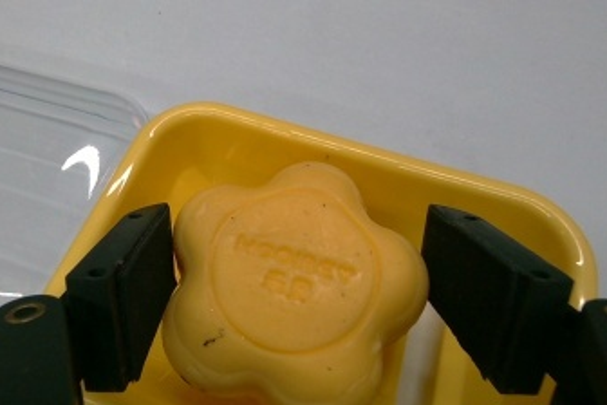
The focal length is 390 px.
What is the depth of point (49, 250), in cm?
14.0
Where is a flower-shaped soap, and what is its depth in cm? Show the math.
Pixel: (302, 291)
Edge pixels: (175, 243), (405, 330)
Size in pixels = sqrt((405 - 175)^2 + (330 - 243)^2) = 246 px
True size: about 5.5 cm
Distance from the camera = focal length * true size / size in pixels = 390 * 5.5 / 246 = 8.7 cm
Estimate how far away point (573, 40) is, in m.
0.183
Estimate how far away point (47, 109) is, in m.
0.167
